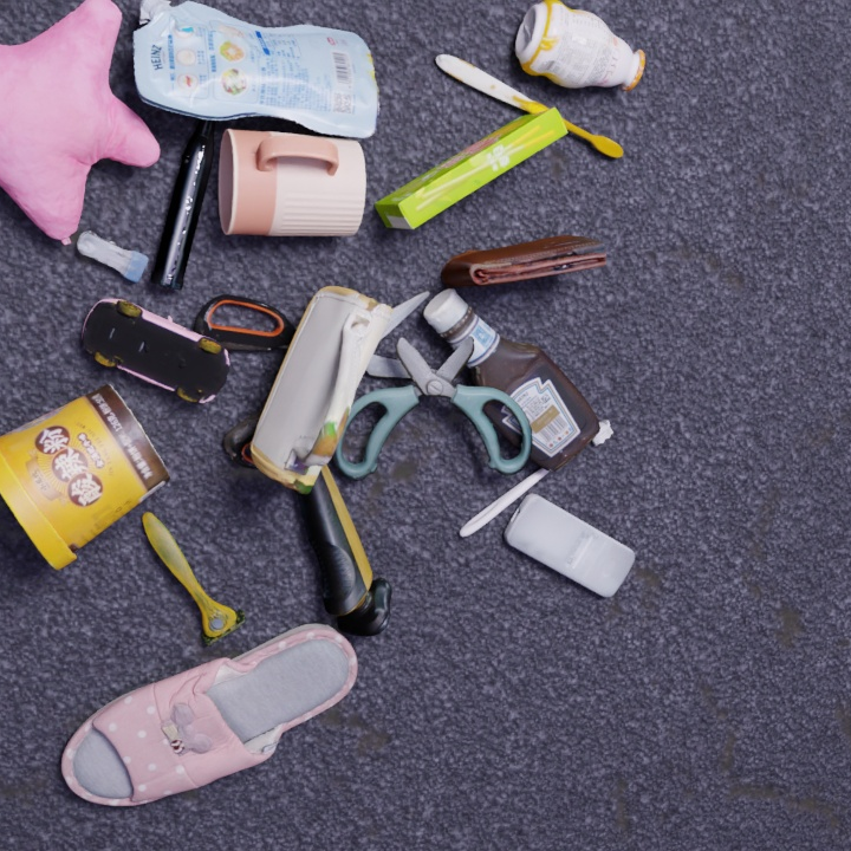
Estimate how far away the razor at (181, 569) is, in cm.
95.0
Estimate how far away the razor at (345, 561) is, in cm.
97.5
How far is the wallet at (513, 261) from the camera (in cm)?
93.7
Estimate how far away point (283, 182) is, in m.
0.822
